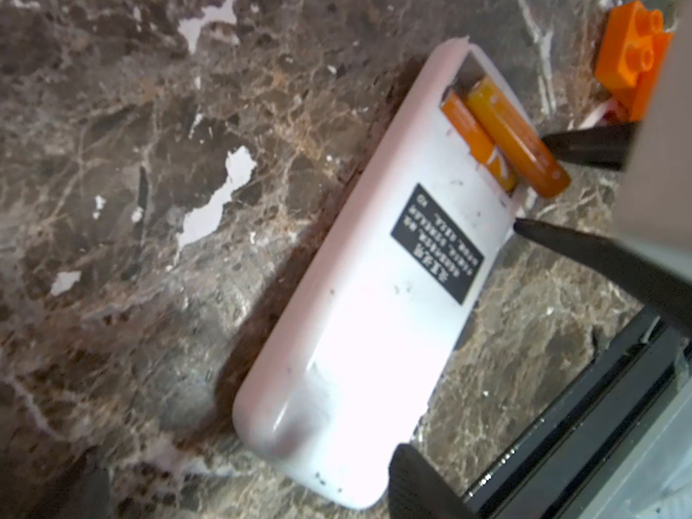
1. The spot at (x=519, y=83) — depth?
7.2 in
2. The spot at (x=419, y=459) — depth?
3.7 in
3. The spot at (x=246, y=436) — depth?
4.3 in
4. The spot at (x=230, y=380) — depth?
4.7 in
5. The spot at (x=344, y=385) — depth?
4.7 in
